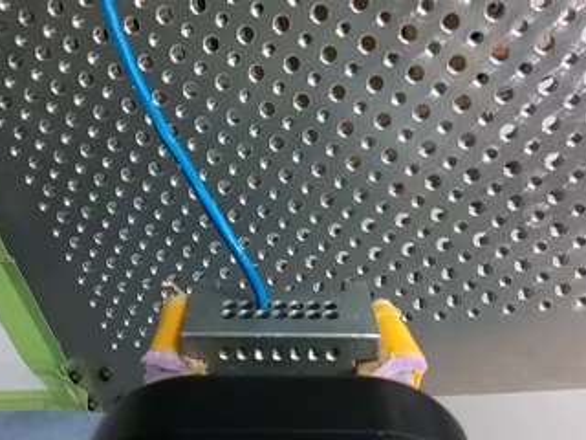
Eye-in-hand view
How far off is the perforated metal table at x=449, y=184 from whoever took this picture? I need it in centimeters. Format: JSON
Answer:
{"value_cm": 30.9}
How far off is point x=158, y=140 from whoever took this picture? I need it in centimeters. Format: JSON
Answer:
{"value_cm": 33.0}
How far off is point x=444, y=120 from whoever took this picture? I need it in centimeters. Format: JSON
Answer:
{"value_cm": 29.4}
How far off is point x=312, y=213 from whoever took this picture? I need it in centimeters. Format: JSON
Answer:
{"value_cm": 33.4}
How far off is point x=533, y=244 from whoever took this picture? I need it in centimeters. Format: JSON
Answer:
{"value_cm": 31.7}
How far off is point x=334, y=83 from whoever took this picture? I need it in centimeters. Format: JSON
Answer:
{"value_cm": 29.5}
